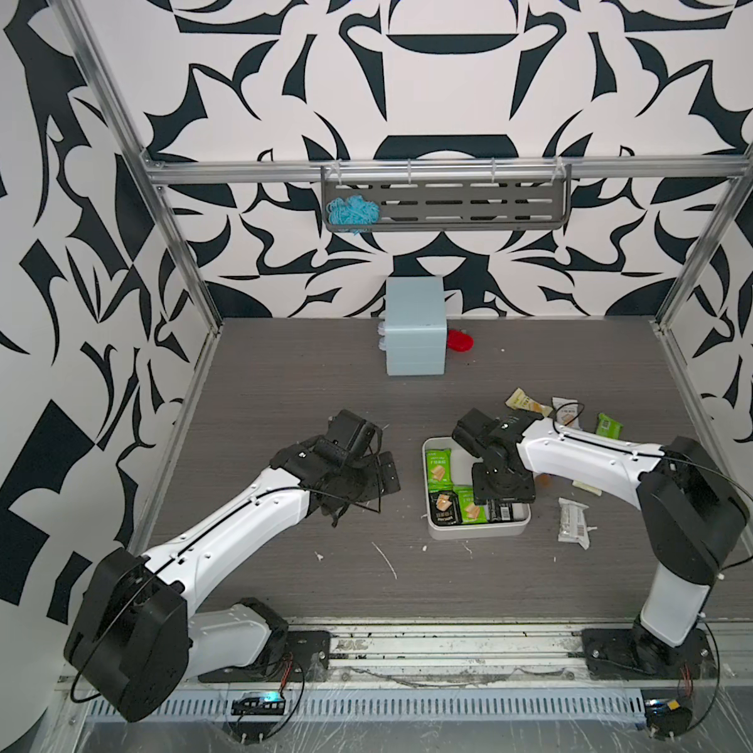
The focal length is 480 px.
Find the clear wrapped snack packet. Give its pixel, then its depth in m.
(574, 529), 0.871 m
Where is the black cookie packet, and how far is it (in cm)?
(444, 512), 87.3 cm
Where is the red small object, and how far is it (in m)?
(458, 341), 1.175 m
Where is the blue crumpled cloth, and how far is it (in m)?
(356, 213), 0.924 m
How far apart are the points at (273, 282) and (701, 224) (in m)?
1.00
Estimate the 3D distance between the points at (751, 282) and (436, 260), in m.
0.66
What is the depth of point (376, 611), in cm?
80.8
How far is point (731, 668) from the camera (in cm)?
73.9
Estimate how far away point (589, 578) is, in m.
0.84
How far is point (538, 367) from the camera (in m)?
1.16
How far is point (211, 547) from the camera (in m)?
0.47
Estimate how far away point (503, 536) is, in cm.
86.5
